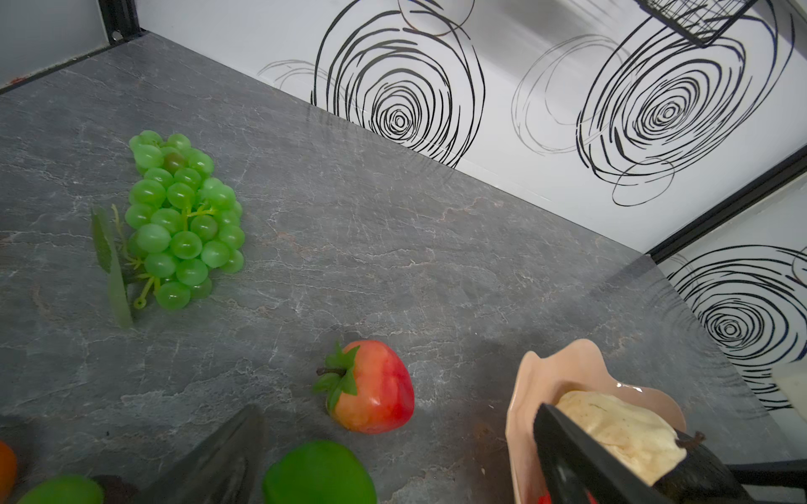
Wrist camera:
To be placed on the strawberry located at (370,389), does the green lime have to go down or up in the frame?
up
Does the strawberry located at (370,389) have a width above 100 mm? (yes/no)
No
